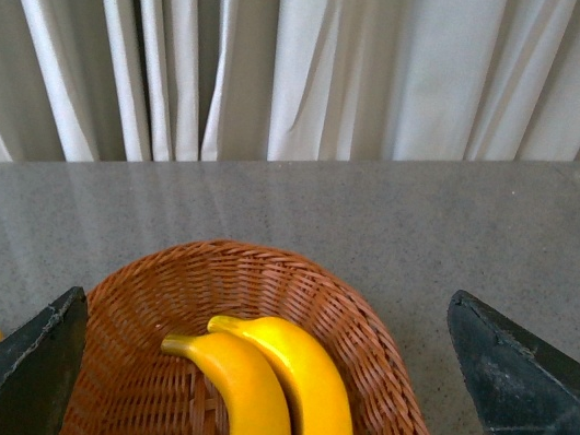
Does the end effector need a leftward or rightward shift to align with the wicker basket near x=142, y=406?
left
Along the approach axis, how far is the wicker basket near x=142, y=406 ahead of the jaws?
0.125 m
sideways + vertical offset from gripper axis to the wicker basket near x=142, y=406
0.074 m to the left, 0.219 m down
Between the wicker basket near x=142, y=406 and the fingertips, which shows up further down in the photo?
the wicker basket near x=142, y=406
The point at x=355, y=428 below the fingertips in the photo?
yes
